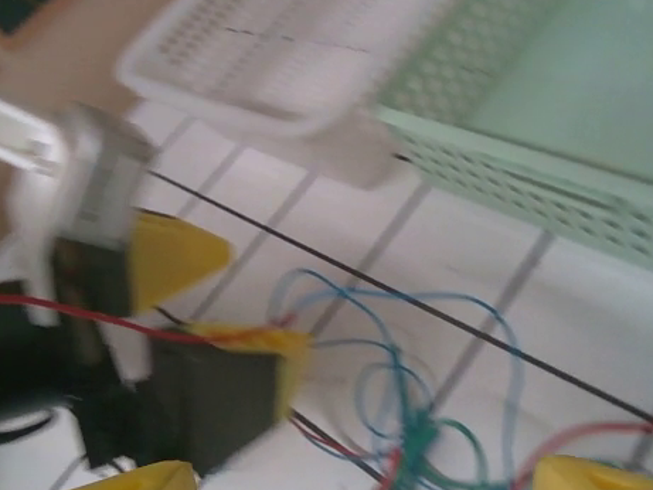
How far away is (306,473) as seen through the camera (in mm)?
316

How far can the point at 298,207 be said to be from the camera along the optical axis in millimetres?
449

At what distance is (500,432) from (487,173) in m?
0.147

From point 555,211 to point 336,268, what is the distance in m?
0.153

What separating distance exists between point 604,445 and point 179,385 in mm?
203

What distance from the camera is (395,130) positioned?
0.343m

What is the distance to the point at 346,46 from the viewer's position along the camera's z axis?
1.791 ft

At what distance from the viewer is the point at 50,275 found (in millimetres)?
204

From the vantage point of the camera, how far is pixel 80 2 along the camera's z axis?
0.664 meters

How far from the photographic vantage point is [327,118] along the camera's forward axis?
0.327m

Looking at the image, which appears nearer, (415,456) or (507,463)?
(507,463)

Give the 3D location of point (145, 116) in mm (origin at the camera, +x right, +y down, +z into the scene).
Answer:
(-200, -141, 637)

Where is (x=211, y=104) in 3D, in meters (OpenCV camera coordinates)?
(-0.078, -0.095, 0.391)

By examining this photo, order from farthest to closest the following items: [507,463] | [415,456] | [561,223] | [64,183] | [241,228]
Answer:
[241,228], [561,223], [415,456], [507,463], [64,183]

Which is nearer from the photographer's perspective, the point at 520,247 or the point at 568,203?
the point at 568,203

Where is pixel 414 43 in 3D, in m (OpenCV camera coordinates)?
(0.055, -0.125, 0.354)

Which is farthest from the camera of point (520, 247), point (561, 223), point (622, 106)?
point (622, 106)

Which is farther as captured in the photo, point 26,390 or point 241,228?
point 241,228

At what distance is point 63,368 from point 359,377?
0.577ft

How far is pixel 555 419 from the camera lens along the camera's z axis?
27.6 centimetres

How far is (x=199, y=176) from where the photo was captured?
0.529 meters

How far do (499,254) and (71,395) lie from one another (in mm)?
252

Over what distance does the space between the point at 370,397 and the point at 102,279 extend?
177mm
